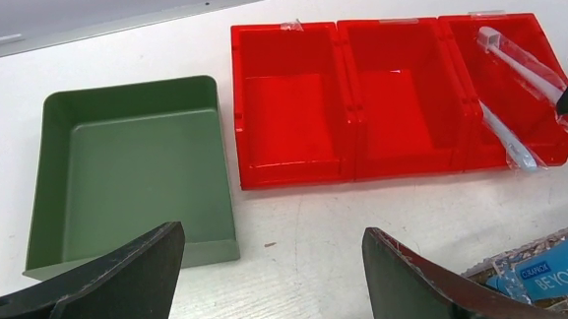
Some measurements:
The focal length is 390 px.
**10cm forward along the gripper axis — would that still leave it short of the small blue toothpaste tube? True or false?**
False.

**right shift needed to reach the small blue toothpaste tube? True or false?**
True.

